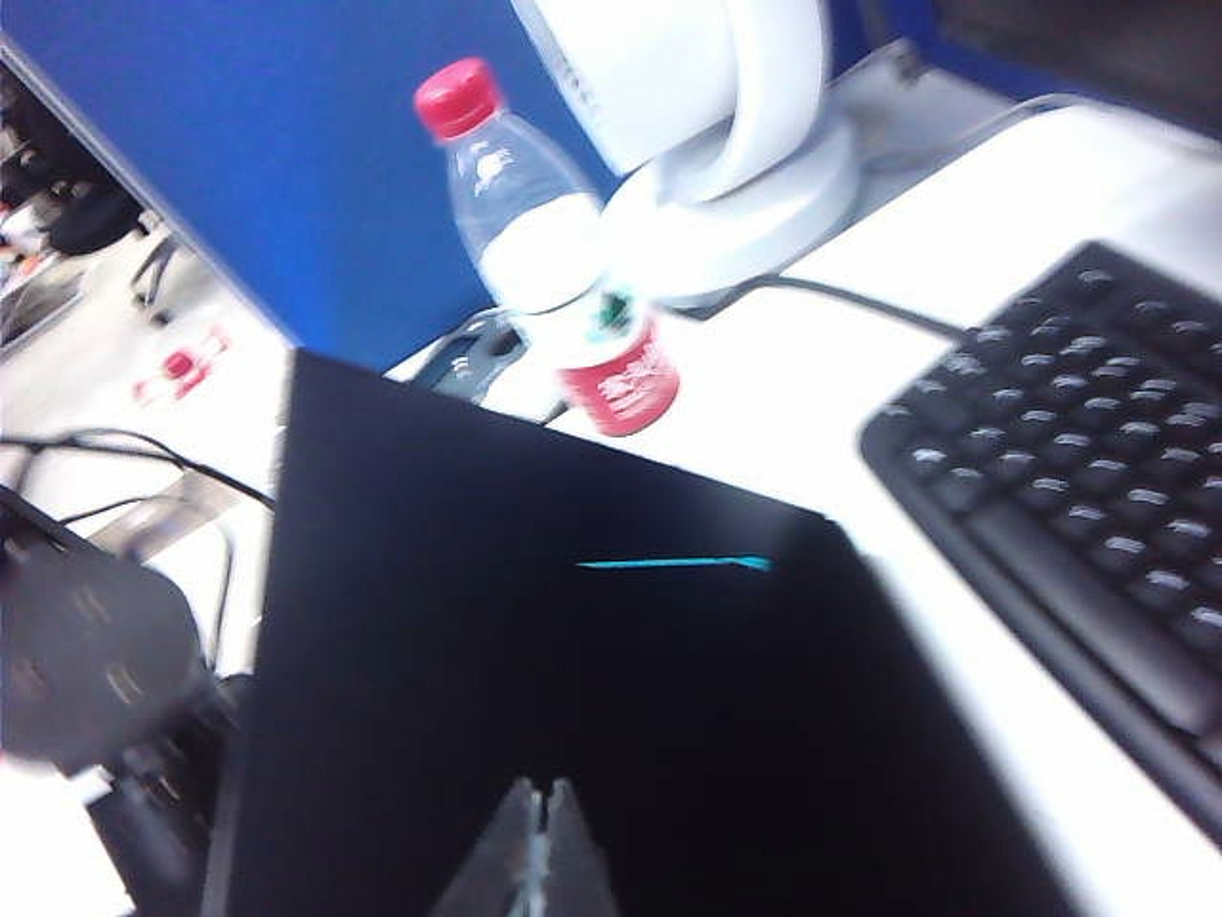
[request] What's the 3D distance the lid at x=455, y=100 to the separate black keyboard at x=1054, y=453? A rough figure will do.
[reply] The separate black keyboard at x=1054, y=453 lies at a distance from the lid at x=455, y=100 of about 27 centimeters.
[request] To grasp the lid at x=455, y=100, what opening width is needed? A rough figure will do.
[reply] Side to side, the width of the lid at x=455, y=100 is about 3 centimeters.
